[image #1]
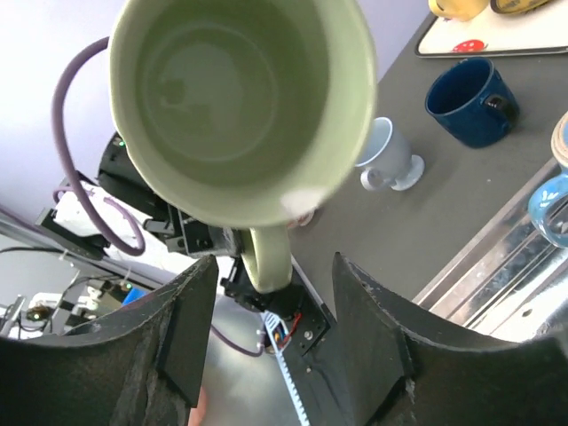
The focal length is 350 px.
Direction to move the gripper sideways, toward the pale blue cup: right.
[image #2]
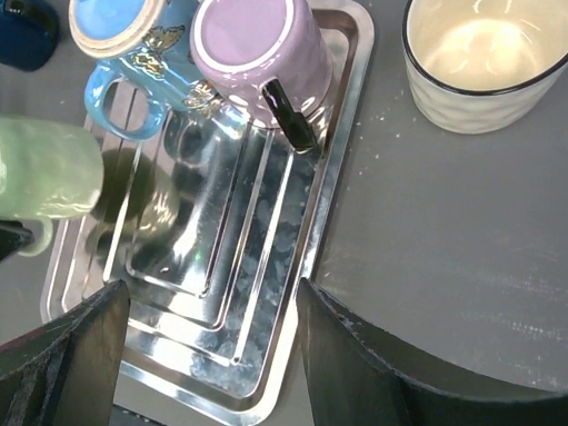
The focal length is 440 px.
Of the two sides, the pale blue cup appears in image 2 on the left.
